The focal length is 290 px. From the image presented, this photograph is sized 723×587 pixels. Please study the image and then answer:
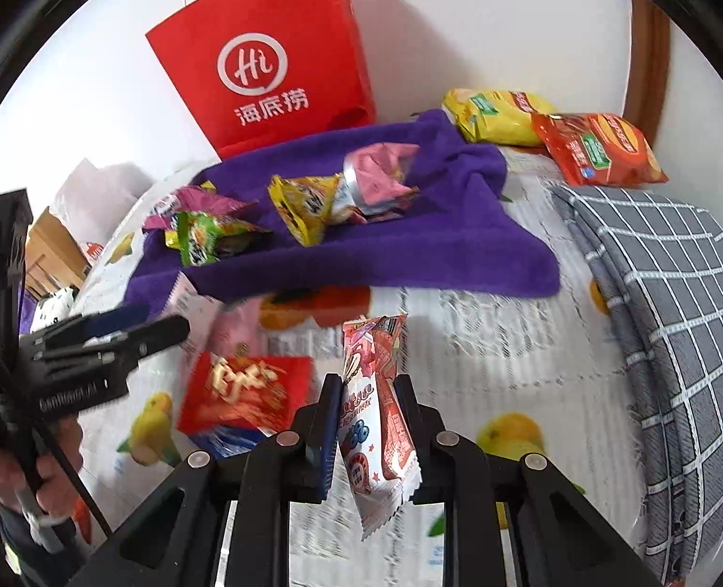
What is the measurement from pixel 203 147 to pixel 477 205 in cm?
50.8

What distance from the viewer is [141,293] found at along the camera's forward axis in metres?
0.217

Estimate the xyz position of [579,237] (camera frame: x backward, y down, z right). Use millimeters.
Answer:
(-183, -48, 174)

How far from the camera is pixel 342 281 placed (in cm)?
19.8

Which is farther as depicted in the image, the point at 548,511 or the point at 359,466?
the point at 359,466

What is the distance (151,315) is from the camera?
8.94 inches

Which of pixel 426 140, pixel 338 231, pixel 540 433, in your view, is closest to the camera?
pixel 540 433

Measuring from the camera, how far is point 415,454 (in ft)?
0.215

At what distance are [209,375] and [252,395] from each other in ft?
0.108

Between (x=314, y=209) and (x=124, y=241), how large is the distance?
39.0cm

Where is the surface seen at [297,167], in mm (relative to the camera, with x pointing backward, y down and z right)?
(-322, -152, -77)

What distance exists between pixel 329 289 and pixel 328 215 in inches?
2.47

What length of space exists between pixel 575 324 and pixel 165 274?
1.033ft

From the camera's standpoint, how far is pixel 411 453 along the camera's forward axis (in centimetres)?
6.6

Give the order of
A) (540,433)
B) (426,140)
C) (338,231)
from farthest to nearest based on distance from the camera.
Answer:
(426,140) → (338,231) → (540,433)

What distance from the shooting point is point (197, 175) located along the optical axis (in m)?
0.331

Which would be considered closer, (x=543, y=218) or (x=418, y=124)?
(x=543, y=218)

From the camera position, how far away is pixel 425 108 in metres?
0.384

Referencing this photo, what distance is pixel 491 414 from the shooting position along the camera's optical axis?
0.136m

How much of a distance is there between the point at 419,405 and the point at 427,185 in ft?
0.733

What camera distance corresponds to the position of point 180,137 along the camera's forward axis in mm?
422

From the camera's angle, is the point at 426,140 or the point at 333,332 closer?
the point at 333,332

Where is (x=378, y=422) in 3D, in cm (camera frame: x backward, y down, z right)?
(-8.2, 3.9, 0.5)
